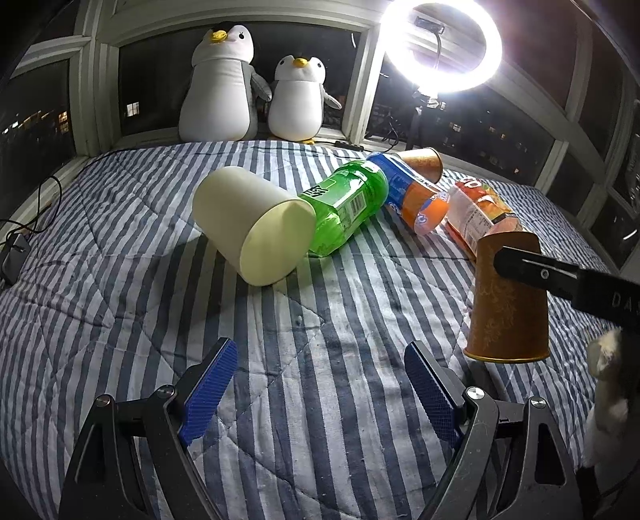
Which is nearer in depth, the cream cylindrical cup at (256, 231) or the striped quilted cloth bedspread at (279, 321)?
The cream cylindrical cup.
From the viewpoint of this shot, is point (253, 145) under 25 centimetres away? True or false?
False.
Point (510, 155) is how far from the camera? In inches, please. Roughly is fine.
25 inches.
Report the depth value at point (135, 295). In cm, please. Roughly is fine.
16 centimetres.
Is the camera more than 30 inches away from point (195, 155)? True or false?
False.
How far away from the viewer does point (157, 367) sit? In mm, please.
127 millimetres.
